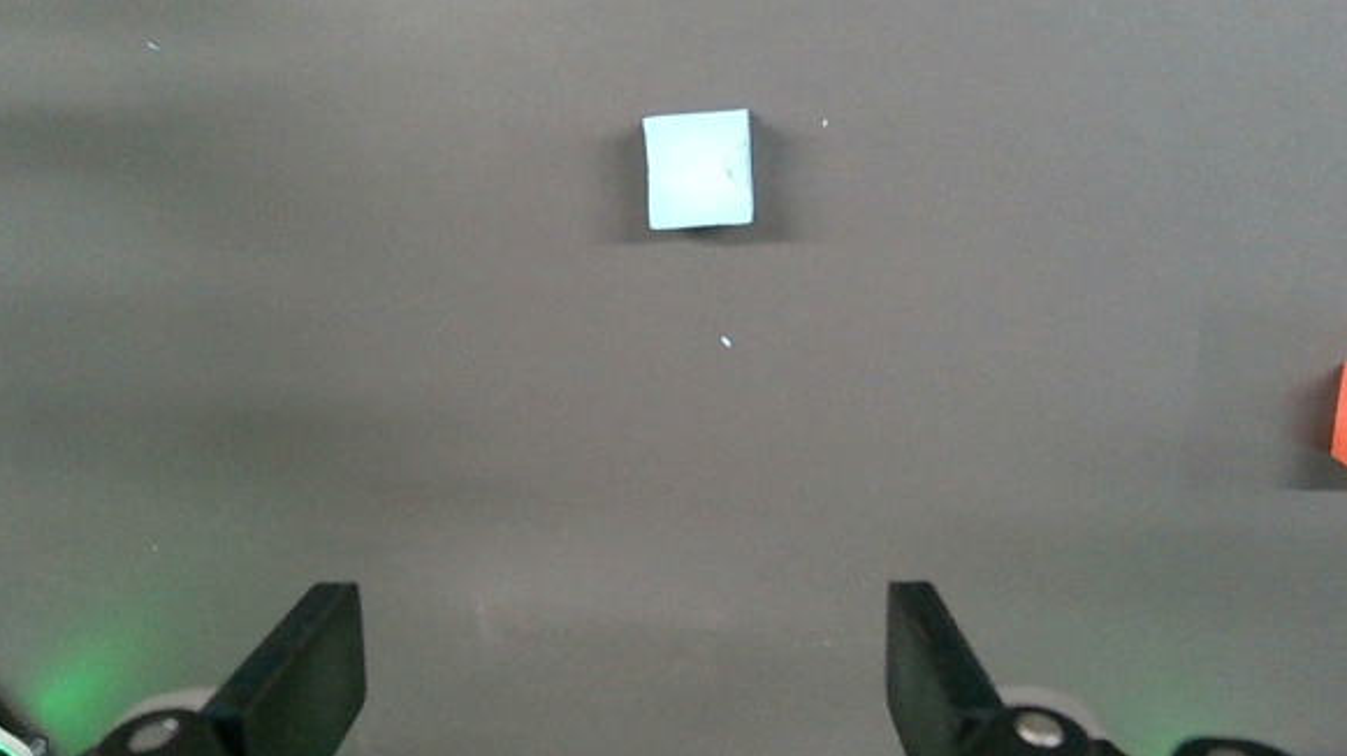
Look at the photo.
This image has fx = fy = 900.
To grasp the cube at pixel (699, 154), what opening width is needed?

6 centimetres

